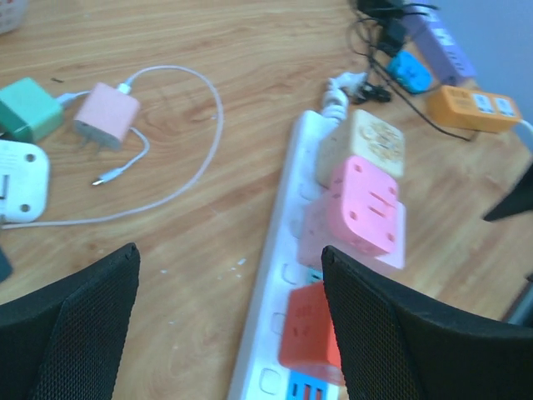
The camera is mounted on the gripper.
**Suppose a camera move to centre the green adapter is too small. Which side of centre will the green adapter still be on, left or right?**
left

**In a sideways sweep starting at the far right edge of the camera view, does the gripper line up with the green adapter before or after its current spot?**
after

